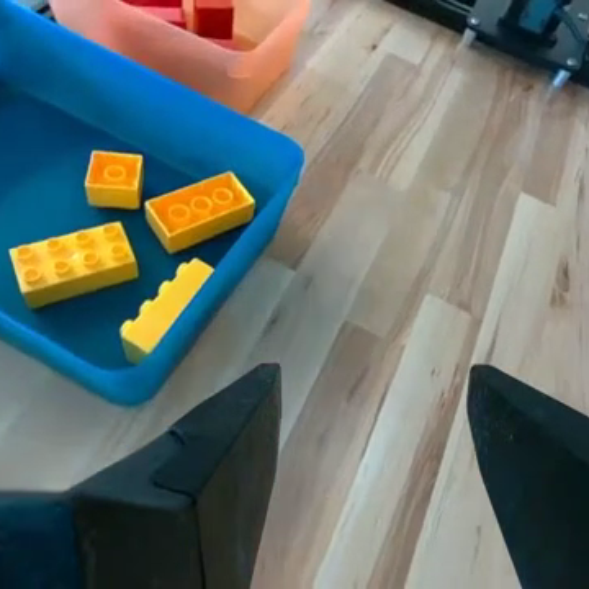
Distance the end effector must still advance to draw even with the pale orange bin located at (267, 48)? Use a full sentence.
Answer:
The fingertips would draw even with the pale orange bin located at (267, 48) after a forward move of 33.4cm.
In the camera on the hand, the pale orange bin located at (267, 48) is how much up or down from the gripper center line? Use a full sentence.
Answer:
To line the gripper up with the pale orange bin located at (267, 48) in its own frame, it must move 9.7cm up.
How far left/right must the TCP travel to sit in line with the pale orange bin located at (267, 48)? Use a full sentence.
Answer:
In the left-right direction, the pale orange bin located at (267, 48) is displaced from the claw by 6.2cm to the left.
